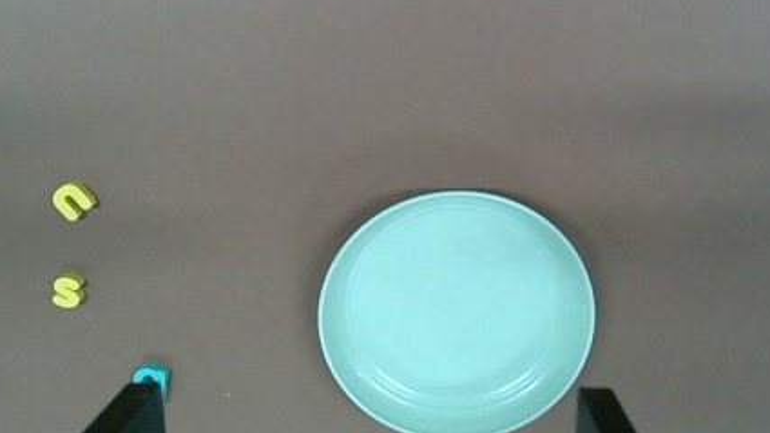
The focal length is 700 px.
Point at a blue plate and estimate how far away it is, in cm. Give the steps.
Pixel: (457, 308)
Edges: (319, 316), (593, 316)
Size in the image = 593 - 319 = 274 px
Actual size ≈ 19.6 cm
Depth = focal length · actual size / size in the image = 700 · 19.6 / 274 = 50.1 cm
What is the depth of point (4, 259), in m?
0.52
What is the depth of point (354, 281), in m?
0.51
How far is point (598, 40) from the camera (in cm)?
47.5
